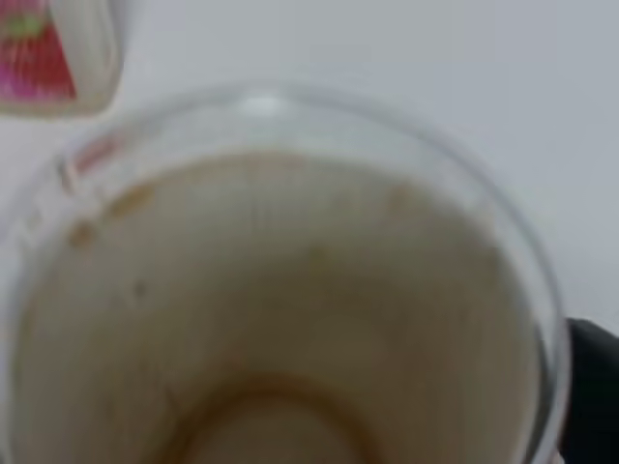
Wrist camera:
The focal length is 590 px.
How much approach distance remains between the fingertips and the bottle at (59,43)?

Approx. 12.4 centimetres.

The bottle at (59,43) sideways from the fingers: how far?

Estimate: 8.8 centimetres left.

